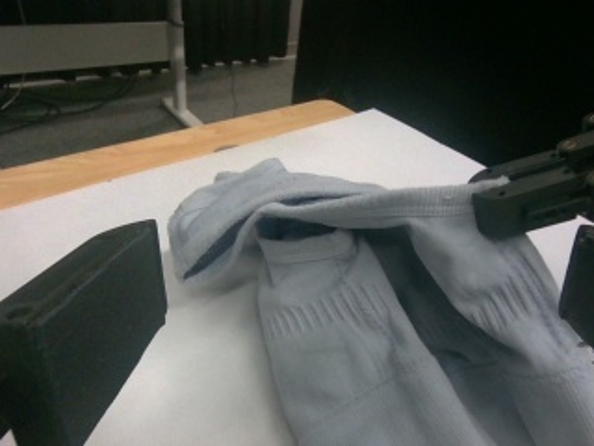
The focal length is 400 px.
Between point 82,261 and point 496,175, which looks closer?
point 82,261

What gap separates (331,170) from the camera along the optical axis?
0.464 metres

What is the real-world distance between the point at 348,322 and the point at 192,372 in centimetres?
10.4

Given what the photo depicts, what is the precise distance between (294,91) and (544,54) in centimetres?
95.6

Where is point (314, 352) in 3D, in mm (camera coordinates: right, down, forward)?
(10, 73, 227)

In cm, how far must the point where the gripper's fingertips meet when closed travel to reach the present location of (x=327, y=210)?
10.1

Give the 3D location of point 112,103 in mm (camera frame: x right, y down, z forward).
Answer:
(-839, -547, 1895)

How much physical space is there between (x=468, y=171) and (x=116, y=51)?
1.548 metres

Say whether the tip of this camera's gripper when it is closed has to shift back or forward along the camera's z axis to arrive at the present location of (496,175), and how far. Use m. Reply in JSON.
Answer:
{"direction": "forward", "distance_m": 0.061}

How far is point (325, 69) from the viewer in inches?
58.23

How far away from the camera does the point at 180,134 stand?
1.725 ft

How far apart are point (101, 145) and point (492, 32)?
1403 millimetres

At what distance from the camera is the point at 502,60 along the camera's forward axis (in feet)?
2.839

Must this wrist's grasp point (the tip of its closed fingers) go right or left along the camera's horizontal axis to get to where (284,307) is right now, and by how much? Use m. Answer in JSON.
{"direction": "left", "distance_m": 0.024}

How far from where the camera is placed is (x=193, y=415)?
234 millimetres

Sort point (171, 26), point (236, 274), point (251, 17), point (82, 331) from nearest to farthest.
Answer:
point (82, 331)
point (236, 274)
point (171, 26)
point (251, 17)

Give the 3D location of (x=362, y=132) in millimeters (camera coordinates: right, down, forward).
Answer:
(91, -124, 549)

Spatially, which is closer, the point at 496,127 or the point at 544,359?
the point at 544,359

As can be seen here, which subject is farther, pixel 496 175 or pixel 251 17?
pixel 251 17

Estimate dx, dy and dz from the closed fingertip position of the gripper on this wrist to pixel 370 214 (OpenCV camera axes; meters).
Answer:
(0.020, -0.012, 0.089)

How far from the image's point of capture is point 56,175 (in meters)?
0.427

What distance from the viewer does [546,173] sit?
0.536 feet

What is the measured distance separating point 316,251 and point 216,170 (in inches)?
8.88

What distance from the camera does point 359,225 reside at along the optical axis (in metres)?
0.209

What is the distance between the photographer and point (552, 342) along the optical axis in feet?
0.580

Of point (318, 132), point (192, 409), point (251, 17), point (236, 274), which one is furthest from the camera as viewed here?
point (251, 17)

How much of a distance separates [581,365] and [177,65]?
71.07 inches
